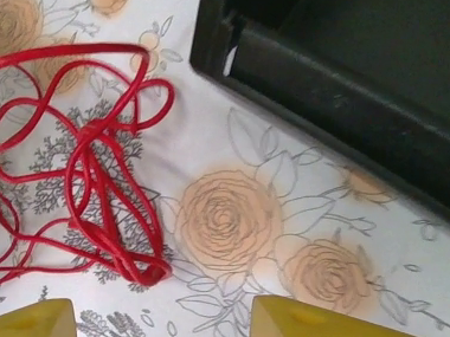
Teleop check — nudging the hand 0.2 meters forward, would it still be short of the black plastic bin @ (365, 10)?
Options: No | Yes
No
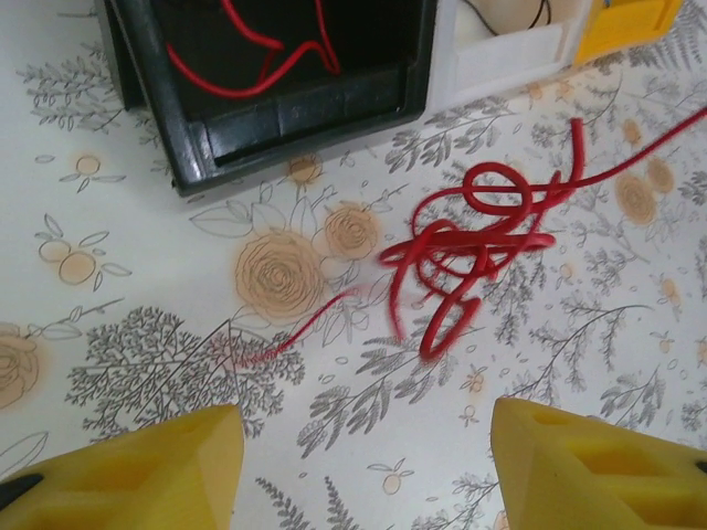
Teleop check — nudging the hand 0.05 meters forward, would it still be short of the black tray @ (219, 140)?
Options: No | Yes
Yes
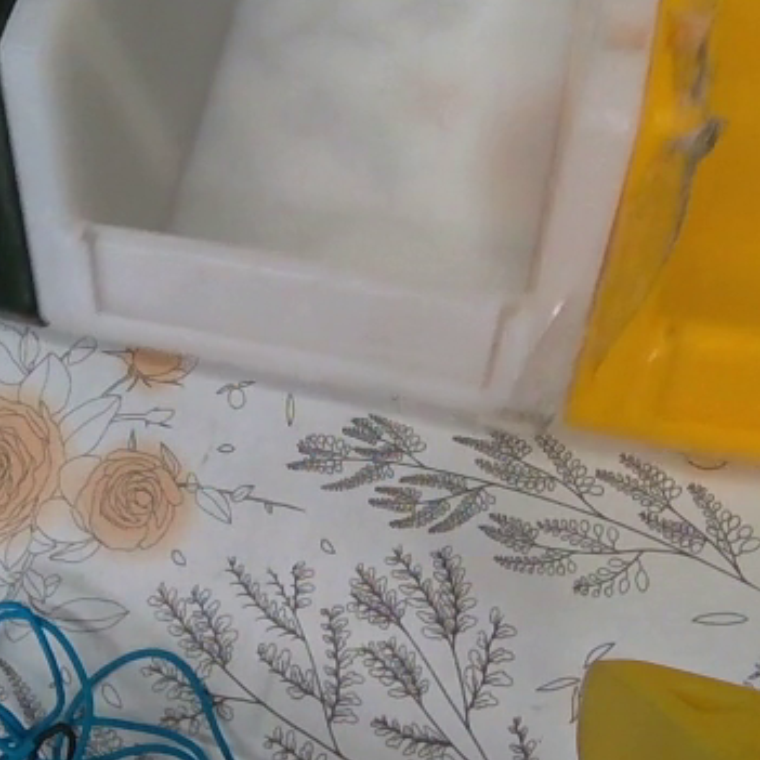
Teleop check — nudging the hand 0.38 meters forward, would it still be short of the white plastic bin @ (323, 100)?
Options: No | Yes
No
